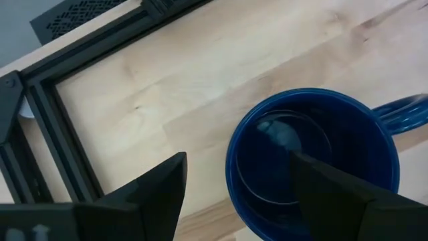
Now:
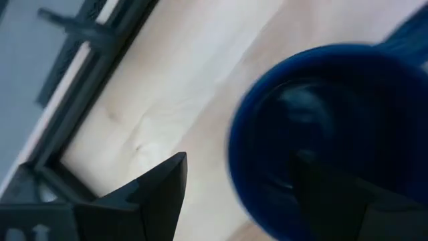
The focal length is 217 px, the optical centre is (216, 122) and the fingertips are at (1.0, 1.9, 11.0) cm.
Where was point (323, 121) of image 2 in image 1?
[295, 150]
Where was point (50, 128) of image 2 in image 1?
[60, 55]
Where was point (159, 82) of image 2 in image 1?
[183, 61]
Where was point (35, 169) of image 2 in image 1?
[27, 82]
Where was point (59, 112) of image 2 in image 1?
[78, 44]
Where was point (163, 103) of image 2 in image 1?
[178, 80]
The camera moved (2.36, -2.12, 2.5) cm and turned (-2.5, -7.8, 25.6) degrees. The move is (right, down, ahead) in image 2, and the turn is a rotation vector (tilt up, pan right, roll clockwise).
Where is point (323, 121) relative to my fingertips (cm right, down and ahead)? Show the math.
In image 1: (295, 150)
Lens distortion: small
Corrected for the turn = (295, 150) rotated by (2.5, 7.8, -25.6) degrees = (332, 96)
Shift in y = 96 − 121 = -25 px
Pixels from centre = 96 − 122 = -26 px
Depth = (focal length × move down − pixels from centre × move ahead) ÷ shift = (217 × (-2.12) − (-26) × 2.5) ÷ (-25) = (-460.04 − (-65)) ÷ (-25) = -395.04 ÷ (-25) = 15.8 cm
Right of the camera = (x − centre x) × depth ÷ focal length = (323 − 216) × 15.8 ÷ 217 = 7.8 cm
Down from the camera = (y − centre y) × depth ÷ focal length = (121 − 122) × 15.8 ÷ 217 = -0.1 cm
From the fingertips = (right, down, depth) − fingertips = (7.8, -0.1, 15.8) − (1.0, 1.9, 11.0) = (6.8, -2.0, 4.8) cm
Between the fingers? no
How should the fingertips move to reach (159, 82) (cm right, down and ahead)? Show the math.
In image 1: (183, 61)
Lens distortion: small
Corrected for the turn = (183, 61) rotated by (2.5, 7.8, -25.6) degrees = (187, 66)
Shift in x = 187 − 159 = 28 px
Pixels from centre = 187 − 216 = -29 px
Depth = (focal length × move right − pixels from centre × move ahead) ÷ shift = (217 × 2.36 − (-29) × 2.5) ÷ 28 = (512.12 − (-72.5)) ÷ 28 = 584.62 ÷ 28 = 20.9 cm
Right of the camera = (x − centre x) × depth ÷ focal length = (159 − 216) × 20.9 ÷ 217 = -5.5 cm
Down from the camera = (y − centre y) × depth ÷ focal length = (82 − 122) × 20.9 ÷ 217 = -3.9 cm
From the fingertips = (right, down, depth) − fingertips = (-5.5, -3.9, 20.9) − (1.0, 1.9, 11.0) = (-6.5, -5.8, 9.9) cm
Between the fingers? no
